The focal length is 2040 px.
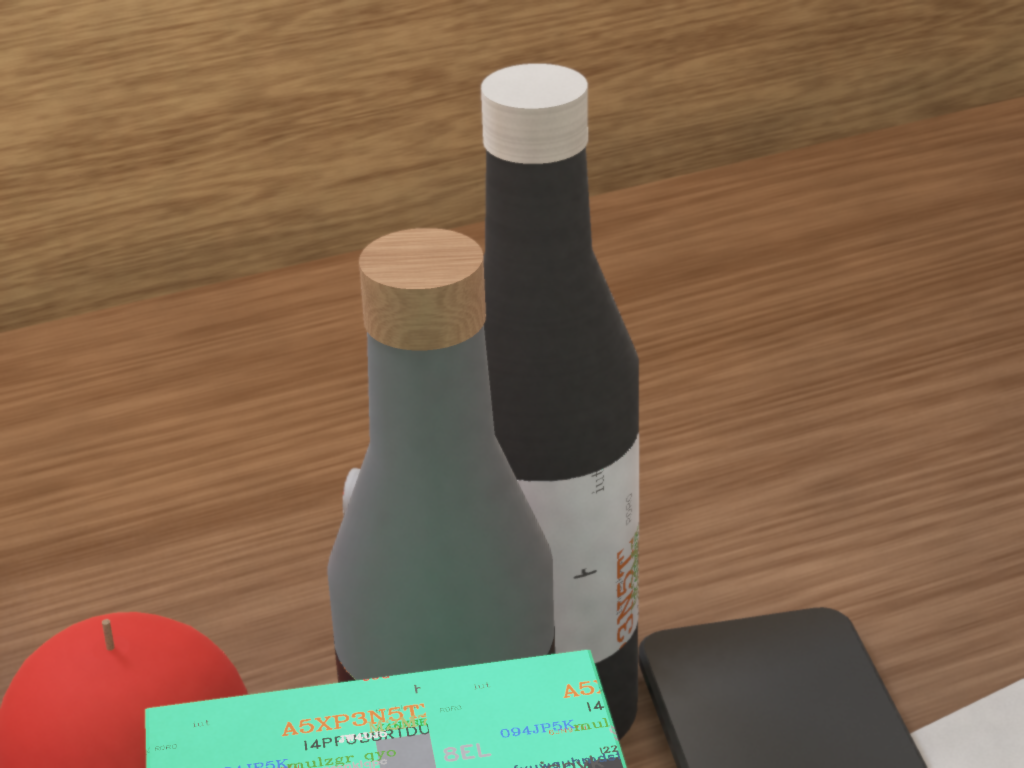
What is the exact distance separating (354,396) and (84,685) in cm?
28.0

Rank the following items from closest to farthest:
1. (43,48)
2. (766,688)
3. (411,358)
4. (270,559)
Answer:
(411,358)
(766,688)
(270,559)
(43,48)

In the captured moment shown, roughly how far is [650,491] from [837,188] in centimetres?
27.4

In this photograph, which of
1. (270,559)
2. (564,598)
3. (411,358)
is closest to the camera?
(411,358)

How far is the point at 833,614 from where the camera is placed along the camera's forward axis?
72.3 cm

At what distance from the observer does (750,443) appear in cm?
83.0

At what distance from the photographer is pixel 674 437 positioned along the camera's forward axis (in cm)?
83.5

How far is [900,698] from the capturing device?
2.293 feet

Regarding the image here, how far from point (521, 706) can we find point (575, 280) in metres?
0.204

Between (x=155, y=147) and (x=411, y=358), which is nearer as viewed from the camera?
(x=411, y=358)

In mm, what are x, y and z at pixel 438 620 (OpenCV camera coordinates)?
(-19, 60, 517)

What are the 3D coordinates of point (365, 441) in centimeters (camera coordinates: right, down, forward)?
(-6.0, 2.4, 84.0)

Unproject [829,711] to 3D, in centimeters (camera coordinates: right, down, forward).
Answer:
(10.6, 10.9, 68.0)

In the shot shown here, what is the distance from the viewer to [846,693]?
0.688 meters

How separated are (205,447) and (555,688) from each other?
0.441 meters

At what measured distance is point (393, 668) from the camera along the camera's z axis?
52.7cm

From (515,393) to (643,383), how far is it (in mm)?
274

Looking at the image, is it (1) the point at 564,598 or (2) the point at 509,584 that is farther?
(1) the point at 564,598

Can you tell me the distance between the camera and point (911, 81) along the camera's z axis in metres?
1.108

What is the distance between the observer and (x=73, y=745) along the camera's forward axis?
0.602 metres

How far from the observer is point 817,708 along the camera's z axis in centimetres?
68.2

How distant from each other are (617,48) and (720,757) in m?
0.460

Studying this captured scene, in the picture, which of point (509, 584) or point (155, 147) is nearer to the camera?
point (509, 584)
